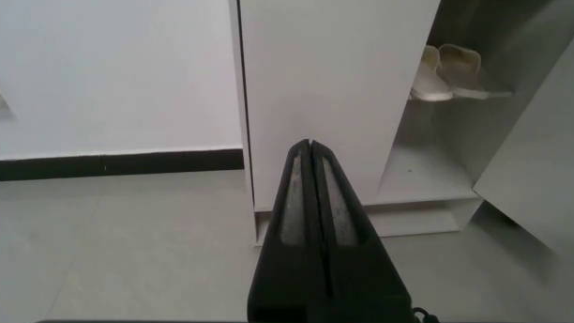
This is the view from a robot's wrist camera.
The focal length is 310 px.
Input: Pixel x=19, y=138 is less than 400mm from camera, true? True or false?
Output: false
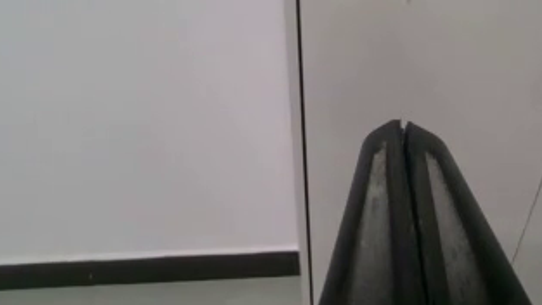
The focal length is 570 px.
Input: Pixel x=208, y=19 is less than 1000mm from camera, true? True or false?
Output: true
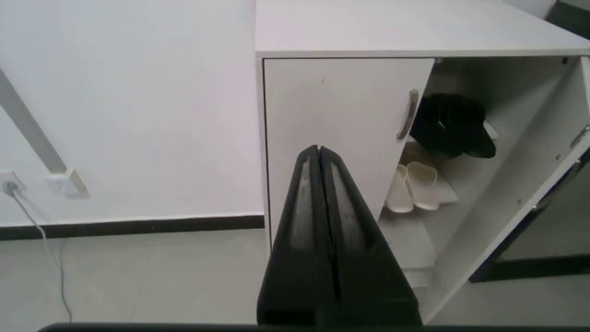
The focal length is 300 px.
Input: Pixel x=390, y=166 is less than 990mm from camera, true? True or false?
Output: true
